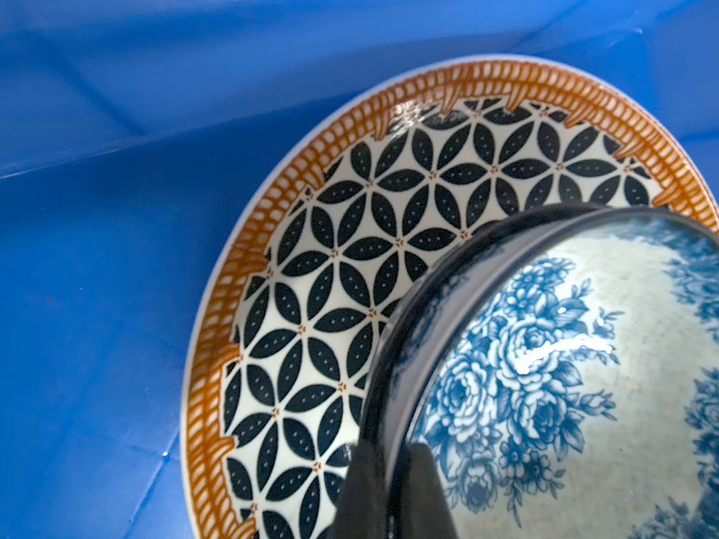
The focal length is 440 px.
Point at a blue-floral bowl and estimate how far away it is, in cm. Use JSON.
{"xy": [580, 406], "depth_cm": 14.4}
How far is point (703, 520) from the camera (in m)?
0.128
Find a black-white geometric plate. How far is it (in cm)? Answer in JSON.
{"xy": [343, 273], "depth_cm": 15.4}
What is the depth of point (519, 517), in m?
0.134
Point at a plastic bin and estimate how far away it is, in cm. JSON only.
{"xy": [41, 104], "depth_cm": 10.1}
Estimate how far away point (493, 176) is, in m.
0.167
